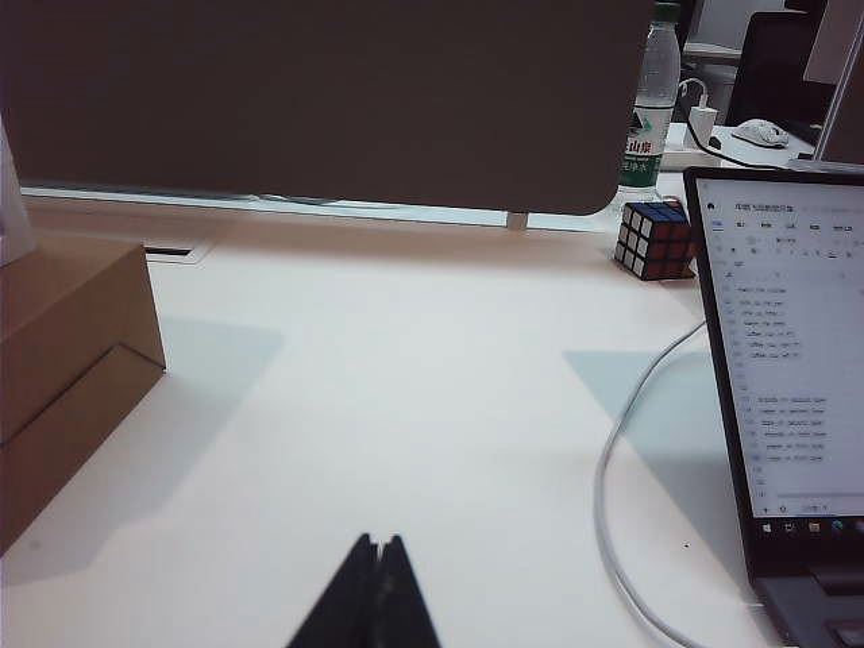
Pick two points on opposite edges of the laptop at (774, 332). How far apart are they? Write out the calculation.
Physical size ~ 23.6 cm
Edges: (774, 172), (774, 623)
Size in pixels = 623 - 172 = 451 px
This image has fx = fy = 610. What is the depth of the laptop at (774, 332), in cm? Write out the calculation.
Depth = focal length * physical size / size in pixels = 610 * 23.6 / 451 = 31.9 cm
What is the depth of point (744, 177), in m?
0.345
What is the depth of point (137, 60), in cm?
59.7
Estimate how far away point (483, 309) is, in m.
0.514
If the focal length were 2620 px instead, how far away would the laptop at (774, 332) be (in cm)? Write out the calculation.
Depth = focal length * physical size / size in pixels = 2620 * 23.6 / 451 = 137.1 cm
